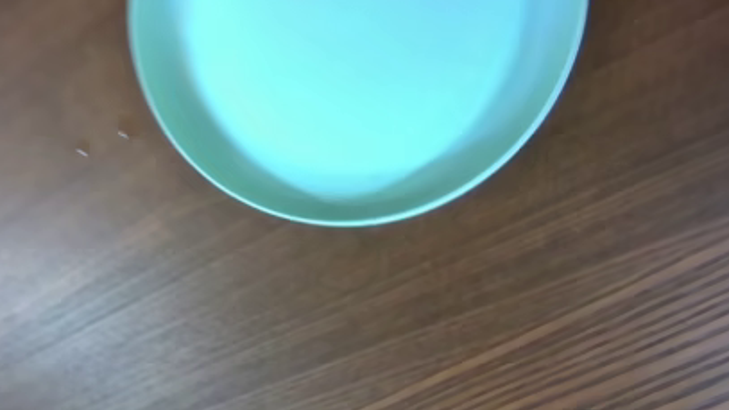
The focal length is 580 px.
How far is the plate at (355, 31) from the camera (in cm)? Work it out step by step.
True span ≈ 18.0 cm
Opposite edges: (135, 65), (570, 65)
Span in the image = 570 − 135 = 435 px
Depth = focal length × true span / span in the image = 580 × 18.0 / 435 = 24.0 cm
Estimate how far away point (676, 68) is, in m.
0.232
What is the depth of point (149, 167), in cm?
29.1
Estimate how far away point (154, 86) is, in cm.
26.0
